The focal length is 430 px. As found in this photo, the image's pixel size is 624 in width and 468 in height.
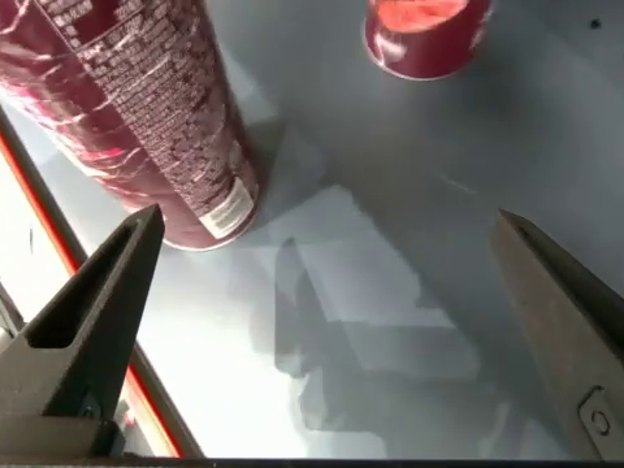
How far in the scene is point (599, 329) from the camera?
3.16 inches

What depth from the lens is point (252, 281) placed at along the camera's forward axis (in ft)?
0.721

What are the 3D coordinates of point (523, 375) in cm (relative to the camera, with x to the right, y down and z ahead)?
(10.1, 6.8, 20.5)

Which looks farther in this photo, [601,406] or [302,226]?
[302,226]

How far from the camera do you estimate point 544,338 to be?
97 millimetres

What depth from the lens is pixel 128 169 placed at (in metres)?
0.127

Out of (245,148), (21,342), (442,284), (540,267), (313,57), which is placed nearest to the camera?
(21,342)

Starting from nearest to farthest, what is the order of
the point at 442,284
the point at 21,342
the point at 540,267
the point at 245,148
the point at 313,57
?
the point at 21,342 → the point at 540,267 → the point at 245,148 → the point at 442,284 → the point at 313,57

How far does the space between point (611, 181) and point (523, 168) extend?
0.045 metres

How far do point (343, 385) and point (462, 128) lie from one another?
0.154 meters

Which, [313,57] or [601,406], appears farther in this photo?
[313,57]

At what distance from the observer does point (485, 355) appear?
0.207 metres

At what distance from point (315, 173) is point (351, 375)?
10.8 cm

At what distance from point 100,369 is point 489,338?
0.183 meters

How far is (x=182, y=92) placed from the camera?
115 mm

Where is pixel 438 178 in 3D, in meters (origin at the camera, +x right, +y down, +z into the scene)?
(0.069, -0.030, 0.232)

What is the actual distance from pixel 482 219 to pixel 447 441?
0.366ft

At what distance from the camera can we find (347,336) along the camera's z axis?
8.31 inches

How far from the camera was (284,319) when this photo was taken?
0.703 ft

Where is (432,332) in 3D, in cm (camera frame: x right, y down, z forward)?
(5.9, 4.9, 21.1)

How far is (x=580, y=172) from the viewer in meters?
0.229

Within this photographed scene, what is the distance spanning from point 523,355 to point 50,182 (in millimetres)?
275
